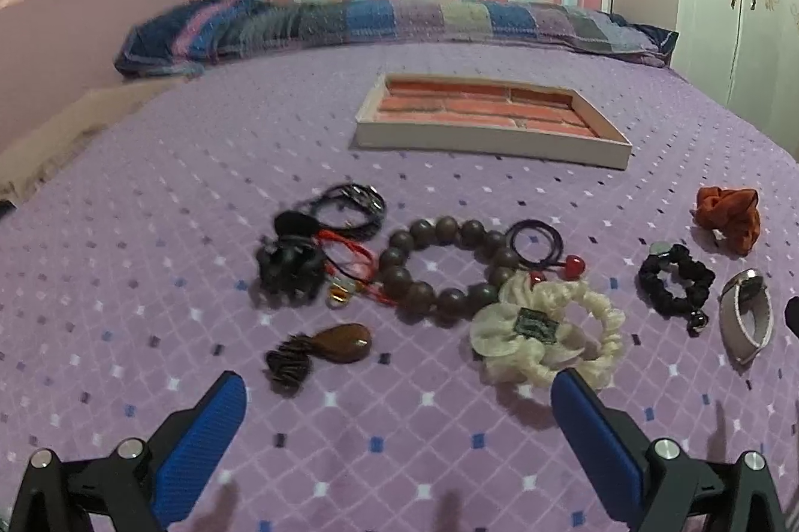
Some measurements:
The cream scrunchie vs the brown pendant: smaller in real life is the brown pendant.
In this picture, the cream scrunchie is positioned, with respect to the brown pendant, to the right.
